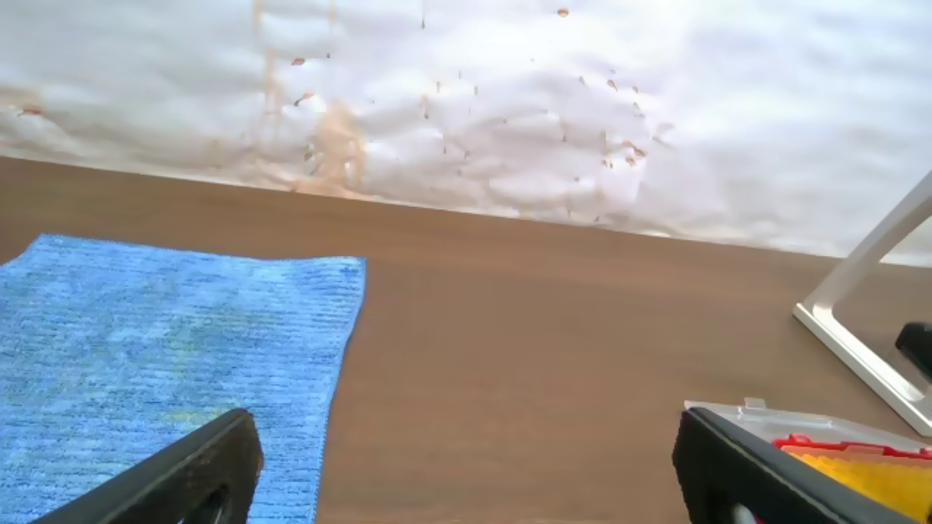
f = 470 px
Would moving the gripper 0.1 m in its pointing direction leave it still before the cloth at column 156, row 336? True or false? True
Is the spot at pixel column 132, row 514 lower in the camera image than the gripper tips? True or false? True
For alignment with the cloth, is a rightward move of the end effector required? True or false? False
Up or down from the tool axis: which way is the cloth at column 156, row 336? Down
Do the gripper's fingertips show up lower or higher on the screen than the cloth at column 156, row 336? Lower
